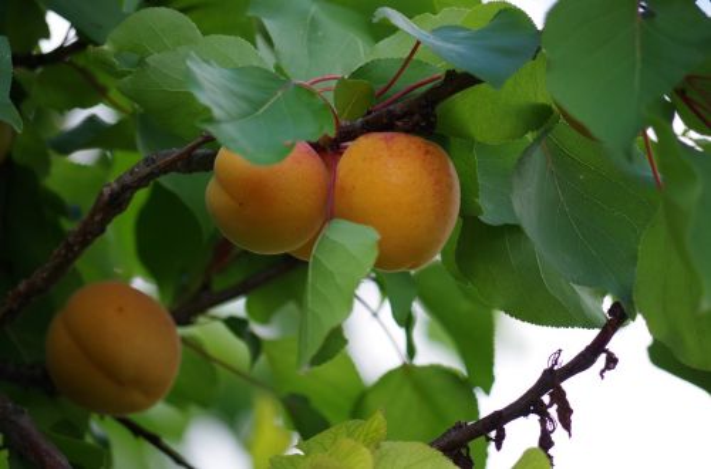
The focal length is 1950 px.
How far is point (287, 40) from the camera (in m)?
0.698
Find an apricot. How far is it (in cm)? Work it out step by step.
Pixel: (397, 196)
Edge pixels: (363, 135), (431, 259)
Apparent size = sqrt((431 - 363)^2 + (259 - 135)^2) = 141 px
Actual size ≈ 4.5 cm
Depth = focal length * actual size / apparent size = 1950 * 4.5 / 141 = 62.2 cm
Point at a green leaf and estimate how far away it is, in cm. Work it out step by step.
Pixel: (582, 211)
Edge pixels: (539, 141), (630, 299)
Apparent size = sqrt((630 - 539)^2 + (299 - 141)^2) = 182 px
Actual size ≈ 6.1 cm
Depth = focal length * actual size / apparent size = 1950 * 6.1 / 182 = 65.4 cm
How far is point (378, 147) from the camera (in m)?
0.625
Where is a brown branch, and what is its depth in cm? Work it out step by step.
Pixel: (533, 392)
Edge pixels: (442, 452), (626, 317)
Apparent size = sqrt((626 - 442)^2 + (452 - 317)^2) = 228 px
Actual size ≈ 7.5 cm
Depth = focal length * actual size / apparent size = 1950 * 7.5 / 228 = 64.1 cm
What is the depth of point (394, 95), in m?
0.651
